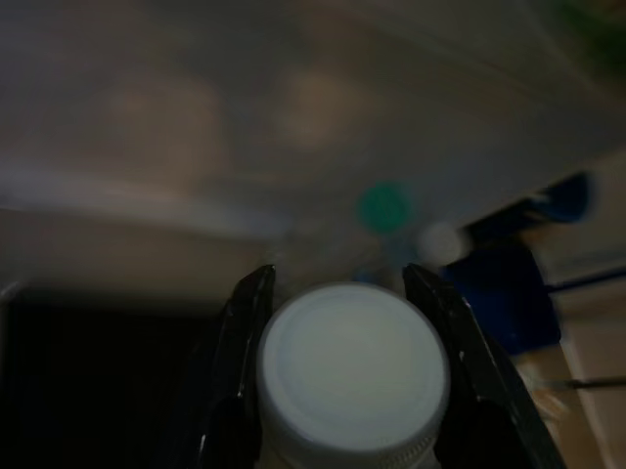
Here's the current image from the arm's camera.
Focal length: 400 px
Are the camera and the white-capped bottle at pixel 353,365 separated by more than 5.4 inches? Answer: No
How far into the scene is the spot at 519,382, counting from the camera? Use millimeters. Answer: 69 millimeters
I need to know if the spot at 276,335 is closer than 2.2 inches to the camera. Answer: No
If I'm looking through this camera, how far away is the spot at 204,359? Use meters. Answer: 0.073 meters
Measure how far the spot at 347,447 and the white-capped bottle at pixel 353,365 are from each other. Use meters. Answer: 0.014 meters
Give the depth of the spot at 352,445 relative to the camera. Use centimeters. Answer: 6.1 centimeters
